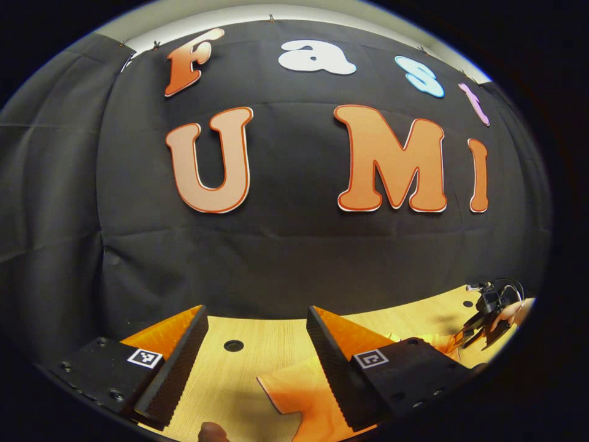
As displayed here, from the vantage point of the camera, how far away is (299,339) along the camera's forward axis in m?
0.469

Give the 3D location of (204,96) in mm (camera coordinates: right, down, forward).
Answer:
(-239, -418, 416)

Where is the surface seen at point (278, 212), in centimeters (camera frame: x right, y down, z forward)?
(-4.0, -2.4, 49.9)

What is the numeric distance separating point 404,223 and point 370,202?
0.411 feet

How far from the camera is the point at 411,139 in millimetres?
422

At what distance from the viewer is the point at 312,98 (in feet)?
1.374

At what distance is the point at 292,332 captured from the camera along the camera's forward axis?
1.649 ft

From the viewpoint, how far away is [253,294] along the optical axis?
0.553m

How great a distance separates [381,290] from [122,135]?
102.5 centimetres

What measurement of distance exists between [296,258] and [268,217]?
0.153 meters

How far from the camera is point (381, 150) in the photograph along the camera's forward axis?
43.8cm

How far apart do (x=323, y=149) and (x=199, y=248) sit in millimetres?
459

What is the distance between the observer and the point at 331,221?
506 millimetres

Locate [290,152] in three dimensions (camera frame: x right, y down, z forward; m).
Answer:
(-0.005, -0.192, 0.460)

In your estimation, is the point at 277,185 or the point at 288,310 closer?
the point at 277,185

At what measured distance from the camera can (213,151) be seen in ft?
1.520

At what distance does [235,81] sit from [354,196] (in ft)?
1.622

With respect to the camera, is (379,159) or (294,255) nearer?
(379,159)

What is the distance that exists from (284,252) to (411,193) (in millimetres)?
396

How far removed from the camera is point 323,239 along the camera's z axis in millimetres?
521

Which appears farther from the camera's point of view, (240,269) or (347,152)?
(240,269)
